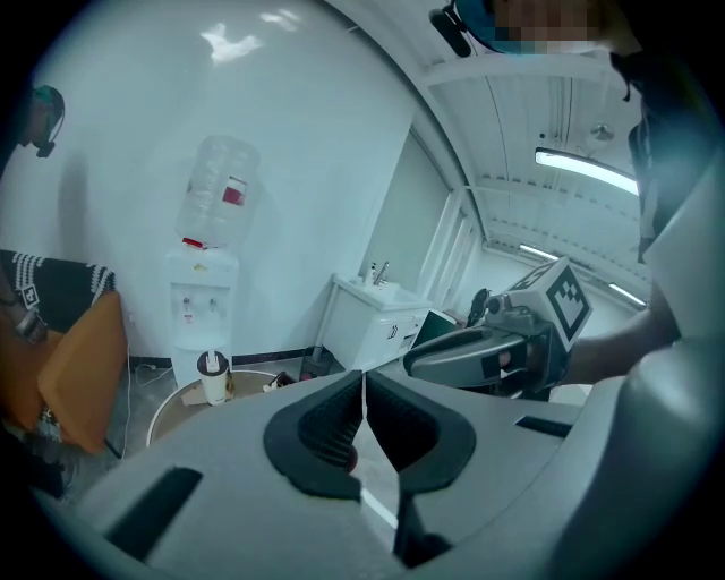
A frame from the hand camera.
**Which object lies further away from the lens, point (220, 213) or point (333, 275)?**
point (333, 275)

**depth of point (348, 247) relative to point (346, 391), how much more**
1279 millimeters

**Compare the depth of point (318, 158) and point (263, 330); which is closer to the camera?**
point (318, 158)

**Compute the depth of point (301, 304) in camera coordinates.**
1256 millimeters

**I'm wondering how far point (263, 330) is from point (318, 158).**
1223 millimeters

**What's the straight distance from point (346, 391) over to point (348, 247)?**
1335 millimeters

